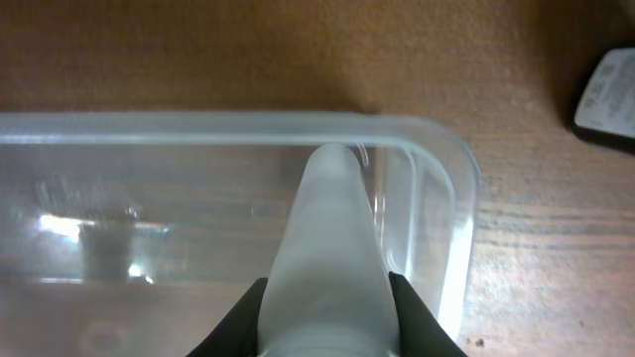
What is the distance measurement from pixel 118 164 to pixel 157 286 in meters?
0.087

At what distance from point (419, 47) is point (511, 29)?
0.148 ft

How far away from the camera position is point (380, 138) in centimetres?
15.6

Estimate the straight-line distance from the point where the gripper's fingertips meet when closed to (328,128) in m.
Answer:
0.087

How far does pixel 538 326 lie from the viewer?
8.35 inches

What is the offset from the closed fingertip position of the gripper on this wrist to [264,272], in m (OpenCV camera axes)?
(-0.033, 0.027, 0.116)

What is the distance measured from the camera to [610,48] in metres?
0.158

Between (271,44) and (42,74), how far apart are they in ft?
0.428

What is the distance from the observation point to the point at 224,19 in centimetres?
16.3

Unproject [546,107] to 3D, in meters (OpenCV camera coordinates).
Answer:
(0.122, -0.037, 0.168)

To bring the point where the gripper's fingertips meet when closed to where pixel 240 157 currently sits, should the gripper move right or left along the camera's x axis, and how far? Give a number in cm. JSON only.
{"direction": "left", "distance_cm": 4.3}

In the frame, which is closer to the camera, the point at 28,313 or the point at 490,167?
the point at 490,167

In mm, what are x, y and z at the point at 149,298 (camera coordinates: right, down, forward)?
(-115, 85, 223)

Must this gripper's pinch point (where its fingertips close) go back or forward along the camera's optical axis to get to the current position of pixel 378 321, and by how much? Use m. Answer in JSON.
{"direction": "back", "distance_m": 0.032}

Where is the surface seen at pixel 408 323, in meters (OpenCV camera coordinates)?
(0.020, 0.031, 0.069)

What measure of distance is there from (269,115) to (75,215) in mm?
144

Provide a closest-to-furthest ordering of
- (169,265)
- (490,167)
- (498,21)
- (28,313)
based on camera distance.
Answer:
(498,21)
(490,167)
(169,265)
(28,313)

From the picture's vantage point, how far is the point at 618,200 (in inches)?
7.17

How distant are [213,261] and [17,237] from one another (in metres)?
0.133

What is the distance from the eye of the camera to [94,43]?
0.170 metres

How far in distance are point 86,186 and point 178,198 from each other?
0.058 m

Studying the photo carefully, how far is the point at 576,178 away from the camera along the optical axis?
0.179 metres

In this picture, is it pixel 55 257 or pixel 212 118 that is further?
pixel 55 257

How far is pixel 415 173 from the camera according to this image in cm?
16.3

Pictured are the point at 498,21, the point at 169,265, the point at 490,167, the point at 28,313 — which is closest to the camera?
the point at 498,21

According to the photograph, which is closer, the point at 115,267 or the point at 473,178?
the point at 473,178

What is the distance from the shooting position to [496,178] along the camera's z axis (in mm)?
182
